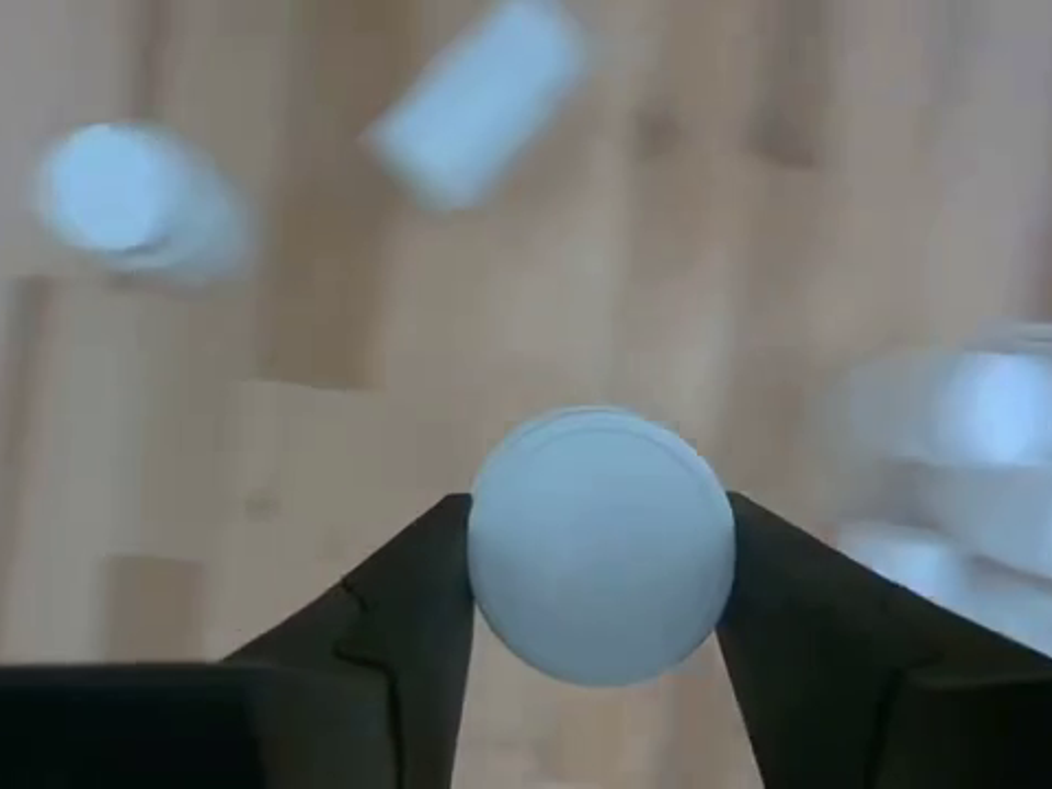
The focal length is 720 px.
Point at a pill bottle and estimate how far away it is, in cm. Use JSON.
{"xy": [601, 544], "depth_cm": 9.1}
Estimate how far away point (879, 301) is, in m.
0.287
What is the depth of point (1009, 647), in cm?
6.1
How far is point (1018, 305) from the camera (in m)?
0.292
